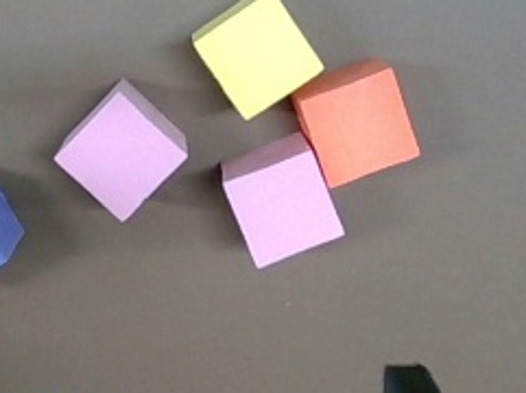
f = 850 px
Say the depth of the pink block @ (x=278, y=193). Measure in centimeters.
52.5 cm
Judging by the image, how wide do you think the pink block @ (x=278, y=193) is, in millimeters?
60 mm
